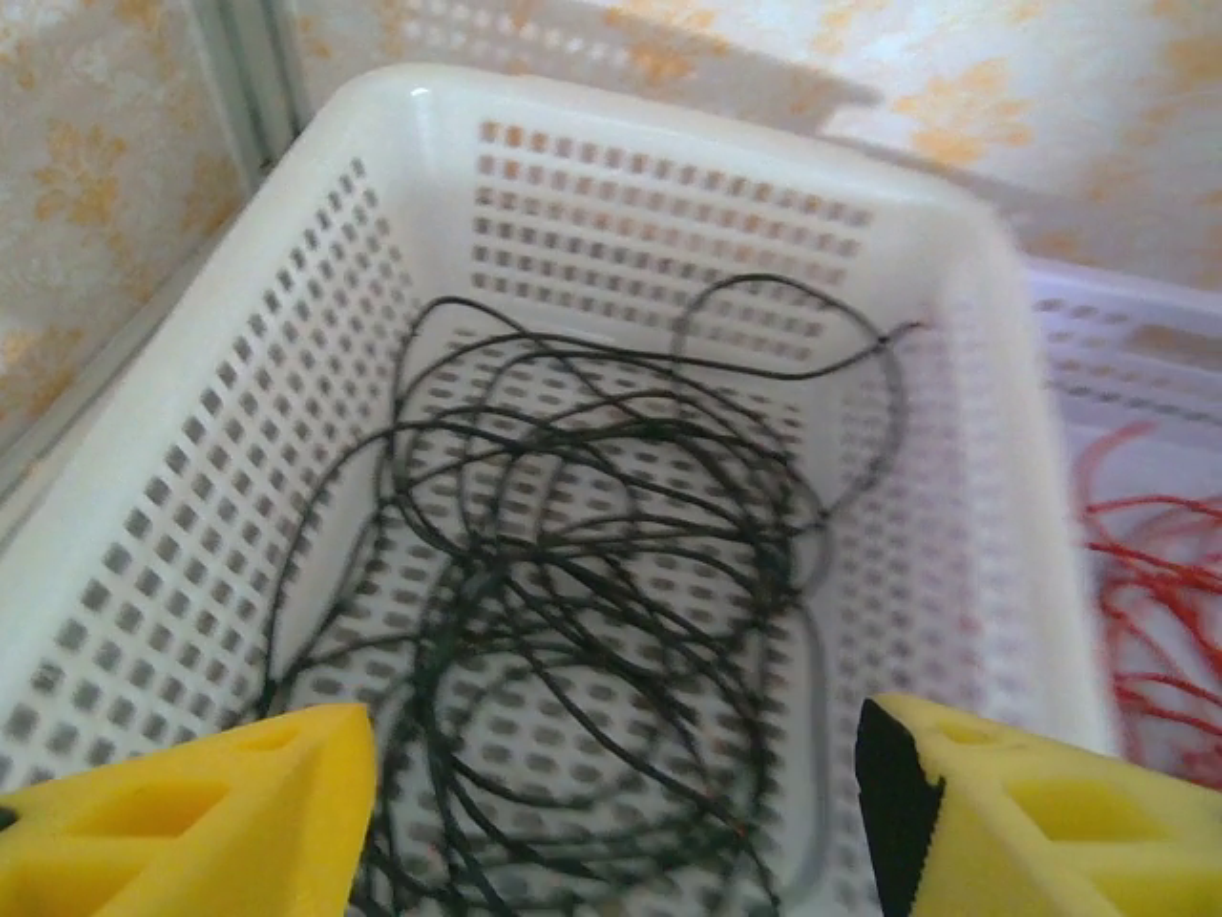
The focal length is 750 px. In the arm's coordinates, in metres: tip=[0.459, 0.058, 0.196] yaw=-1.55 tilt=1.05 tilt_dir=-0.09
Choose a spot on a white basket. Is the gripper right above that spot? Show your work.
White basket: pixel (632, 144)
Where the gripper would land: (523, 873)
Gap right in the picture ≈ 0.024 m
Gap up in the picture ≈ 0.250 m
Picture right, in the arm's axes = (cos(yaw), sin(yaw)) = (cos(-1.55), sin(-1.55)) = (0.021, -1.000)
Picture up, in the arm's axes = (-sin(yaw), cos(yaw)) = (1.000, 0.021)
Move = gap right × picture right + gap up × picture up = 0.024 × (0.021, -1.000) + 0.250 × (1.000, 0.021) = (0.251, -0.019) m
Target = tip + move = (0.459, 0.058) + (0.251, -0.019) = (0.710, 0.039) m
Distance to move = √(0.251² + (-0.019)²) = 0.252 m
Lined up (within 0.02 m)? 0.252 ≥ 0.02, so no
